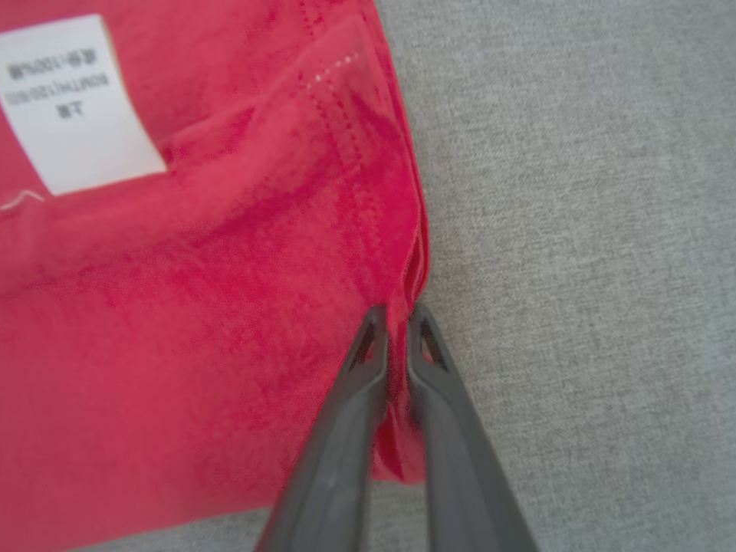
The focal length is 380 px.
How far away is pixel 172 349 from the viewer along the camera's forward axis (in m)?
0.12

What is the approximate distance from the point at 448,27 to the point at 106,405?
0.513 ft

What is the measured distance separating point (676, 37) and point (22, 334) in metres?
0.23

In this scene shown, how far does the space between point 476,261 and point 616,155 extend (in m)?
0.05

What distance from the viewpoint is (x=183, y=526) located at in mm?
109

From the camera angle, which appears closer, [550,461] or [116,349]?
[550,461]

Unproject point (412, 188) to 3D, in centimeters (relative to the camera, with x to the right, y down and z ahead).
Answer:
(1.3, -2.6, 11.2)

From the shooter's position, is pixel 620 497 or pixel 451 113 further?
pixel 451 113

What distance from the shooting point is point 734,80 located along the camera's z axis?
0.364 ft

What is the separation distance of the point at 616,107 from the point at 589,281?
5.7cm

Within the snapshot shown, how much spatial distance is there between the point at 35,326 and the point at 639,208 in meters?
0.18

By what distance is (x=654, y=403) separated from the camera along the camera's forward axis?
3.69 inches

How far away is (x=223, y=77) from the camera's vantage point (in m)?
0.13

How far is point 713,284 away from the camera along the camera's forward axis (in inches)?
3.86

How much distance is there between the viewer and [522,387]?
3.88 inches

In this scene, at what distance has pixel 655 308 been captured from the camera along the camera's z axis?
98 mm

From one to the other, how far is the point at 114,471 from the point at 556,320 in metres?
0.14

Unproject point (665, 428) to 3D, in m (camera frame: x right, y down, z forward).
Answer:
(0.083, 0.042, 0.092)

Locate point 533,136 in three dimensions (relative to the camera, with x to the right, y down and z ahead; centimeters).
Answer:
(5.0, -4.2, 11.3)

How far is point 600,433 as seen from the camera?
94 millimetres

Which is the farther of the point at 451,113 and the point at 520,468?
the point at 451,113
